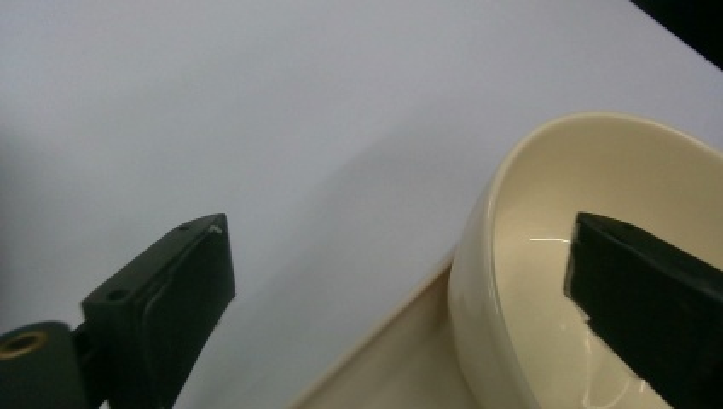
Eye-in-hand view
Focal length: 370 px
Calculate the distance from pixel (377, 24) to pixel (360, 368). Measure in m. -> approx 0.177m
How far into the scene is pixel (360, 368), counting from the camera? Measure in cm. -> I'd estimate 12.6cm.
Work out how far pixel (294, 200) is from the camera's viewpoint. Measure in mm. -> Maybe 152mm.
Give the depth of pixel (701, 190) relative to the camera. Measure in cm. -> It's about 12.5cm away.
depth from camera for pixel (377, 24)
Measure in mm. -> It's about 207mm away.
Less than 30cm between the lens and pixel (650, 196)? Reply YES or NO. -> YES
